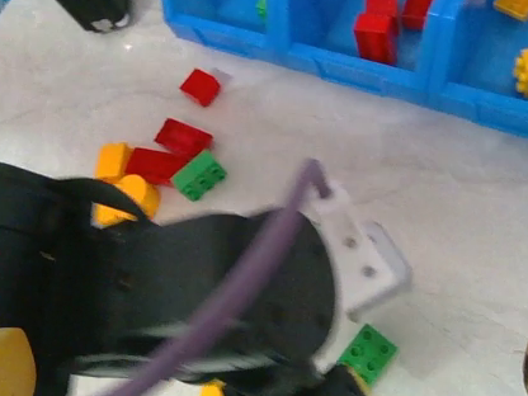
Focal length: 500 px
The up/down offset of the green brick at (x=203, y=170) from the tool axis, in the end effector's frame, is 151mm down.
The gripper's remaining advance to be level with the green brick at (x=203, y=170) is 373mm.
